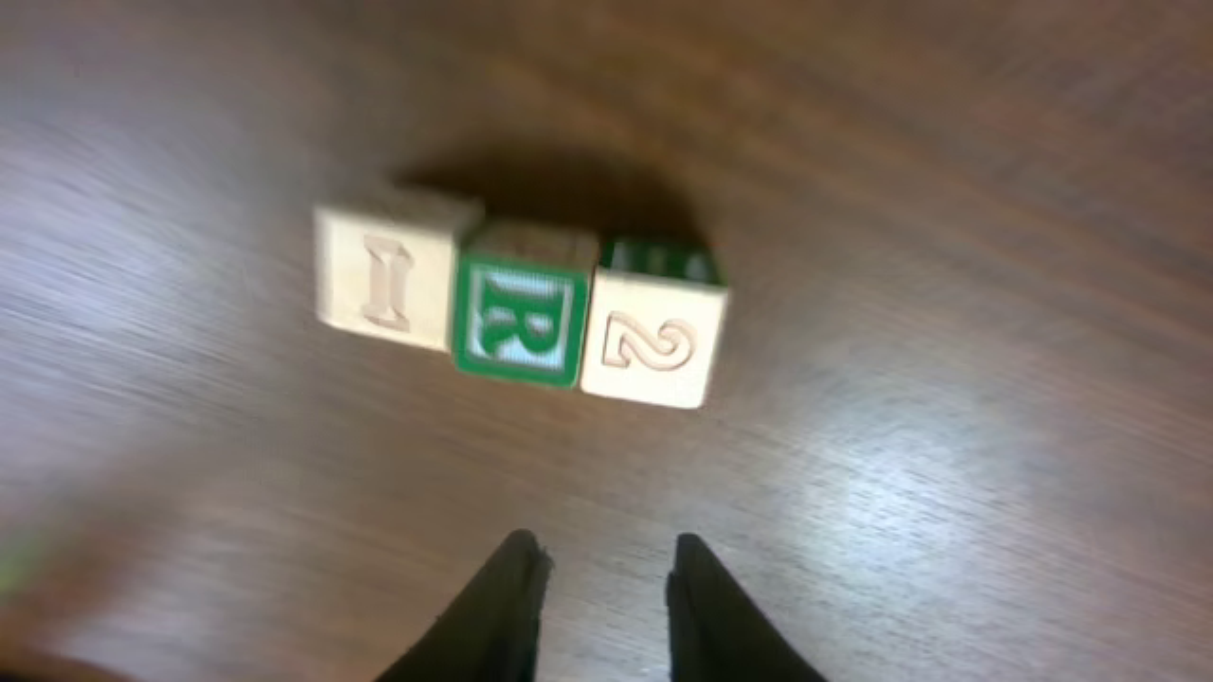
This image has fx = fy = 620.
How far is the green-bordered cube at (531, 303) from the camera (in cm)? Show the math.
Physical size ≈ 2.9 cm
Opposite edges: (457, 292), (586, 311)
Apparent size = √((586 - 457)² + (311 - 292)²) = 130 px
Distance = focal length · physical size / apparent size = 620 · 2.9 / 130 = 13.8 cm
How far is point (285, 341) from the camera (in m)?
0.184
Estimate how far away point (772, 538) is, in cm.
19.8
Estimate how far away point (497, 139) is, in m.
0.154
